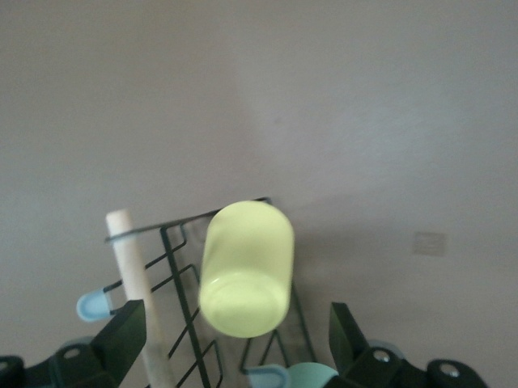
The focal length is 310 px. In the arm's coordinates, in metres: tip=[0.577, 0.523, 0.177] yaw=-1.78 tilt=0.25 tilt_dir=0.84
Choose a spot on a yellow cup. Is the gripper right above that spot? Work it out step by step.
Yellow cup: pixel (247, 266)
Spot straight below the gripper: (253, 292)
Error right in the image ≈ -0.003 m
Error up in the image ≈ 0.016 m
Image right, in the arm's axes = (cos(yaw), sin(yaw)) = (cos(-1.78), sin(-1.78)) = (-0.208, -0.978)
Image up, in the arm's axes = (-sin(yaw), cos(yaw)) = (0.978, -0.208)
Move = error right × image right + error up × image up = -0.003 × (-0.208, -0.978) + 0.016 × (0.978, -0.208) = (0.016, 0.000) m
Goal = tip + move = (0.577, 0.523) + (0.016, 0.000) = (0.593, 0.523) m
Distance to move = √(0.016² + 0.000²) = 0.016 m
Lined up (within 0.02 m)? 0.016 < 0.02, so yes
